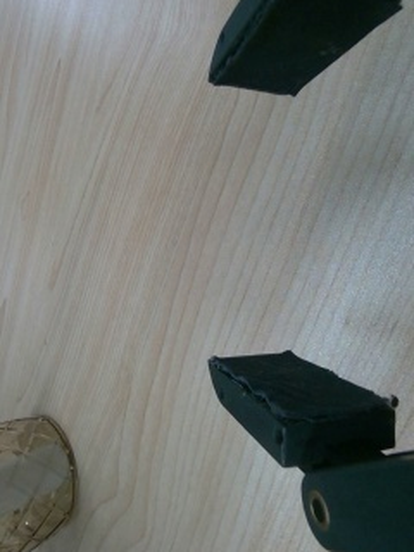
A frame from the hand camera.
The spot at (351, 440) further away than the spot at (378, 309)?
No.

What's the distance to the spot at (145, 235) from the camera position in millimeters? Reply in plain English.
I'd say 192 millimeters.

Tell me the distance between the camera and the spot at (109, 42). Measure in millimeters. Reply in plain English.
Maybe 210 millimeters.

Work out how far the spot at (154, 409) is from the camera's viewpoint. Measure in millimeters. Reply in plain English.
About 189 millimeters.

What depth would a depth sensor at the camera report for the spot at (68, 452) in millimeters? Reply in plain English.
The depth is 229 millimeters.

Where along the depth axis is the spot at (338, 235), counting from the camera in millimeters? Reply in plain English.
The spot at (338, 235) sits about 133 millimeters away.

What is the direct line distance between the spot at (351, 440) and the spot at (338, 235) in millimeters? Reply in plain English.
Roughly 82 millimeters.

